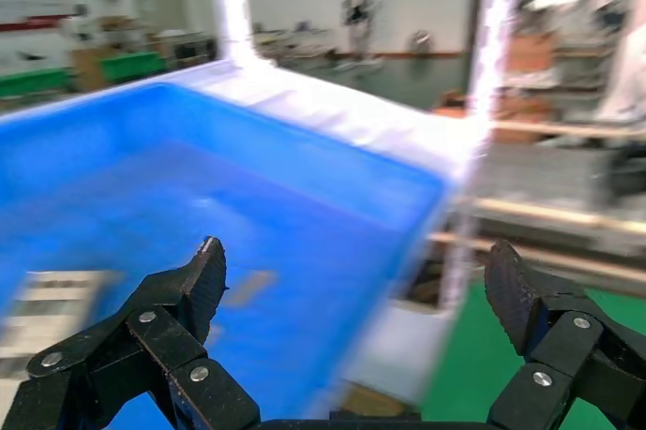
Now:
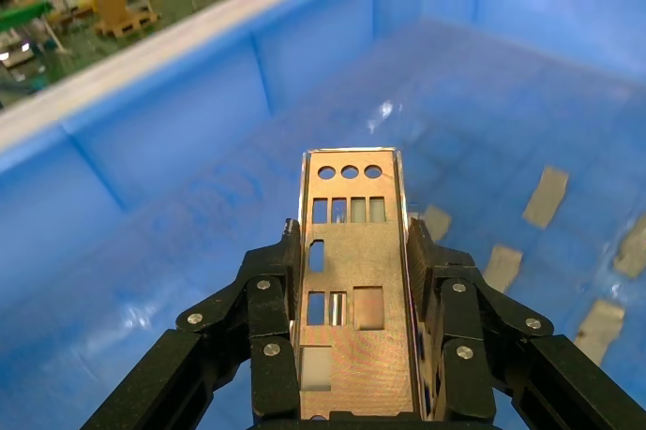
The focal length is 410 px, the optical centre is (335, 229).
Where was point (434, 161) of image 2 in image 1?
[127, 236]
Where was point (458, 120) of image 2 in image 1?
[160, 209]
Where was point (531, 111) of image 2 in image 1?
[216, 203]
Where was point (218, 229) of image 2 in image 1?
out of view
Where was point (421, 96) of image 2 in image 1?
[139, 192]
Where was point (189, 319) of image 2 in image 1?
on the gripper
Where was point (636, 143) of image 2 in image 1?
[277, 224]
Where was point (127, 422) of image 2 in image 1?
on the gripper
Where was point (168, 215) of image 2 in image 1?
out of view
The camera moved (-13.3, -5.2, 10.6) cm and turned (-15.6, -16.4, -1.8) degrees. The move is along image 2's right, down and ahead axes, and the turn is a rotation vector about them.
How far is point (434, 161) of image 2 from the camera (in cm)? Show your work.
In image 1: (127, 236)
Lens distortion: small
Corrected for the turn = (127, 236) rotated by (15.6, 16.4, 1.8) degrees = (257, 122)
Parallax in x = 257 - 434 = -177 px
Pixels from centre = 257 - 335 = -78 px
Depth = (focal length * move right - pixels from centre * move ahead) / parallax = (410 * (-13.3) - (-78) * 10.6) / (-177) = (-5453 - (-826.8)) / (-177) = -4626.2 / (-177) = 26.1 cm
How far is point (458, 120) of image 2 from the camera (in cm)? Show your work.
In image 1: (160, 209)
Lens distortion: small
Corrected for the turn = (160, 209) rotated by (15.6, 16.4, 1.8) degrees = (284, 94)
Parallax in x = 284 - 458 = -174 px
Pixels from centre = 284 - 335 = -51 px
Depth = (focal length * move right - pixels from centre * move ahead) / parallax = (410 * (-13.3) - (-51) * 10.6) / (-174) = (-5453 - (-540.6)) / (-174) = -4912.4 / (-174) = 28.2 cm
